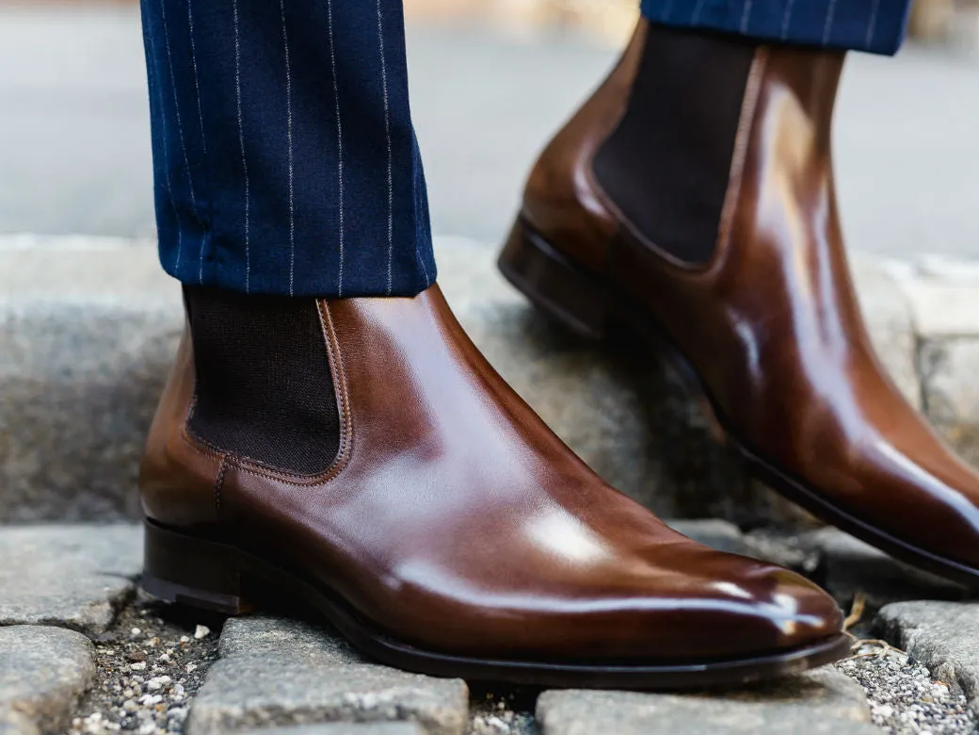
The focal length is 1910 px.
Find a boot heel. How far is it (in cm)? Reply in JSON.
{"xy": [553, 282], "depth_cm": 95.5}
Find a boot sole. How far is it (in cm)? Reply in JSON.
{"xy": [260, 582], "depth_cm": 76.3}
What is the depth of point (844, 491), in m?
0.832
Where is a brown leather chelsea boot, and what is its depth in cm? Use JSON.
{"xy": [434, 512], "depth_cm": 71.9}
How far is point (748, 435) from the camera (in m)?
0.866
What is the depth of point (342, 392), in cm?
74.2
